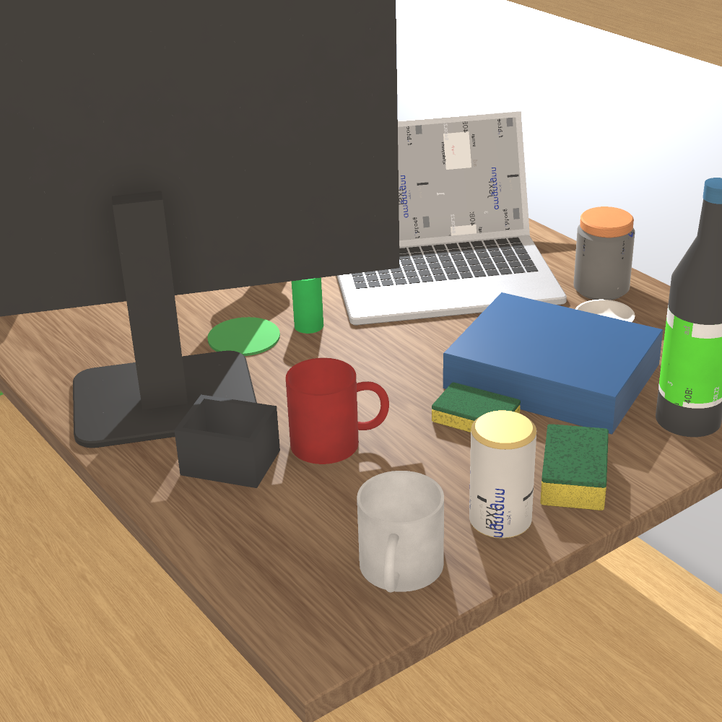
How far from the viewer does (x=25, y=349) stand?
165.6 centimetres

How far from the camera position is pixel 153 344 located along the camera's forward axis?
1463 millimetres

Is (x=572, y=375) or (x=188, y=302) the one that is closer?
(x=572, y=375)

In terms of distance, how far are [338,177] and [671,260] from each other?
77.4 centimetres

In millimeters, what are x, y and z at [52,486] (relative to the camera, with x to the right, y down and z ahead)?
(-617, 252, 2487)

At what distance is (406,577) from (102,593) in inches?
44.54

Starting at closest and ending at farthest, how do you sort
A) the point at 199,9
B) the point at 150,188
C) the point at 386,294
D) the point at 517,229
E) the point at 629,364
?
the point at 199,9 → the point at 150,188 → the point at 629,364 → the point at 386,294 → the point at 517,229

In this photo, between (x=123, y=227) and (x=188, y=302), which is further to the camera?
(x=188, y=302)

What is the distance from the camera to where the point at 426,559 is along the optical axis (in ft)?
4.003

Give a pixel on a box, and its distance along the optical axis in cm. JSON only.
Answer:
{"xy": [556, 359], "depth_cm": 149.5}

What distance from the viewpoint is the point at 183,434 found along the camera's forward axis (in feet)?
4.506

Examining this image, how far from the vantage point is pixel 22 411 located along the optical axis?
5.135 feet

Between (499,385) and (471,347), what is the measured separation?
0.062 meters

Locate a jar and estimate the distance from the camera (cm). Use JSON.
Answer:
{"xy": [604, 253], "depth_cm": 167.8}

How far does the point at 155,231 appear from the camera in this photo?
1.390 metres

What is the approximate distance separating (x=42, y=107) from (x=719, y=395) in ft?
2.672

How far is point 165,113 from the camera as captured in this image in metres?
1.351

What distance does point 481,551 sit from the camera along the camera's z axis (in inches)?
50.42

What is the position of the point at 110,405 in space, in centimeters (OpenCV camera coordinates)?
(-30.6, 5.4, 151.6)
